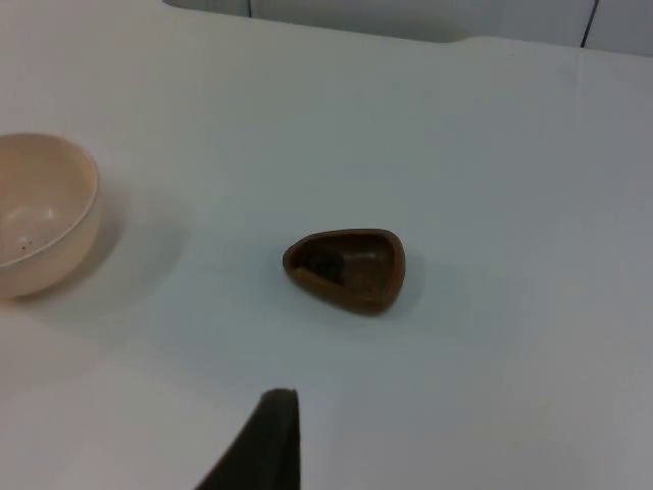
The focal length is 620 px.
Identify whichever of the cup seen at (346, 267) and the spot at pixel (327, 451) lies farther from the camera.
The cup seen at (346, 267) is further away.

Estimate the camera's range to the spot at pixel (626, 291).
The depth is 18.9 inches.

Depth estimate for the spot at pixel (94, 224), please.
Around 18.6 inches.

Tell me the distance between the camera and the spot at pixel (478, 388).
16.8 inches.

